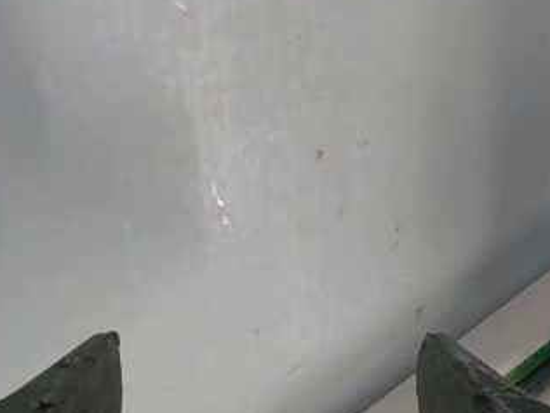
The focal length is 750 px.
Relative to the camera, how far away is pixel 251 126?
18.6 cm

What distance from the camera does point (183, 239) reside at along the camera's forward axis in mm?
189

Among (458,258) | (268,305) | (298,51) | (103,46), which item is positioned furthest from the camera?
(458,258)

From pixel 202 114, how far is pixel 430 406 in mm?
87

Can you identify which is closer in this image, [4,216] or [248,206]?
[4,216]

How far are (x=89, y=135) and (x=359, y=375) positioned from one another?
0.115 meters

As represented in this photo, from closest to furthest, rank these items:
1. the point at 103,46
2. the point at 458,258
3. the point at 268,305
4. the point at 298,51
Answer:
the point at 103,46 → the point at 298,51 → the point at 268,305 → the point at 458,258

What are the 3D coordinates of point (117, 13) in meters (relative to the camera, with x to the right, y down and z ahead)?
(-0.034, -0.041, 0.163)

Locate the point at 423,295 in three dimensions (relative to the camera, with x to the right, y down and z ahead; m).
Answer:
(0.046, 0.028, 0.232)

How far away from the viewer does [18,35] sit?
0.156 m

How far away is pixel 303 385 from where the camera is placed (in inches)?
8.79

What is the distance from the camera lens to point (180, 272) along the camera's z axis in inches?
7.54

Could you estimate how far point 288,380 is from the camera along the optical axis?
0.220 m

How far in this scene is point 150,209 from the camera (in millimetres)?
182

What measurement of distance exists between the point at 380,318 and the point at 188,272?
0.218 ft

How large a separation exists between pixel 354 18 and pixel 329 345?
94 millimetres

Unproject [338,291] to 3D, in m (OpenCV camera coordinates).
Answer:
(0.018, 0.025, 0.216)

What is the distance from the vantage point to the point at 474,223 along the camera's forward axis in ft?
0.756

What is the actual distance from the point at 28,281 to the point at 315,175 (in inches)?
3.04

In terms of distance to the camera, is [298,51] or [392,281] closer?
[298,51]

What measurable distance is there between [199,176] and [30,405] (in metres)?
0.090

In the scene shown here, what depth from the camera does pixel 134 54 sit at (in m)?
0.168

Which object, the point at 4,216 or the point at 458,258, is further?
the point at 458,258
